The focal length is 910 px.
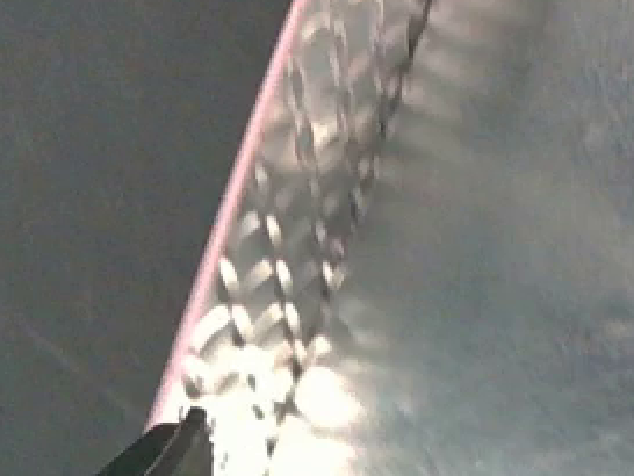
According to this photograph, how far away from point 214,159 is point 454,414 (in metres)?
0.076

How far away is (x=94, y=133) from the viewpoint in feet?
0.719

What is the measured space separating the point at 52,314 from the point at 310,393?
70 millimetres

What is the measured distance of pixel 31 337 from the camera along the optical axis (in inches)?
8.88

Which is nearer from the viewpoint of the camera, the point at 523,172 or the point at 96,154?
the point at 523,172

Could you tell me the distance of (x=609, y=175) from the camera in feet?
0.534

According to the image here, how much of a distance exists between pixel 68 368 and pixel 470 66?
0.116 meters

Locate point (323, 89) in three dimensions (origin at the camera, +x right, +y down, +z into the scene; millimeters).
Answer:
(1, -26, 159)

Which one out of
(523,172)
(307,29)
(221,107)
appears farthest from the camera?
(221,107)

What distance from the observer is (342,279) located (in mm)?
187

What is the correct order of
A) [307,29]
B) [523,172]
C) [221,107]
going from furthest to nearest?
[221,107], [523,172], [307,29]

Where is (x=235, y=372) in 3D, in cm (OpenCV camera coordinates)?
(-1.4, 2.4, 17.1)

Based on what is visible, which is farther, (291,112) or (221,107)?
(221,107)

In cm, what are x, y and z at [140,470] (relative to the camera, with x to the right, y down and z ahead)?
(-1.5, 2.0, 8.2)

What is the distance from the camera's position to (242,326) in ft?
0.547

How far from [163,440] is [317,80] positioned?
0.082 metres

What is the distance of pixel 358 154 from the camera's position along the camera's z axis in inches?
7.06

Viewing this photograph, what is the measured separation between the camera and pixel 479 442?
17.3 cm

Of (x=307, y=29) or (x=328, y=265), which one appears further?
(x=328, y=265)

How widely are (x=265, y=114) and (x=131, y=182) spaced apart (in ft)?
0.244

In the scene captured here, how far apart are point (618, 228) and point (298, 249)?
0.194ft

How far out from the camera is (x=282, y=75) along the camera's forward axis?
14.6 centimetres

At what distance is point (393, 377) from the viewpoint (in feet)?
0.597
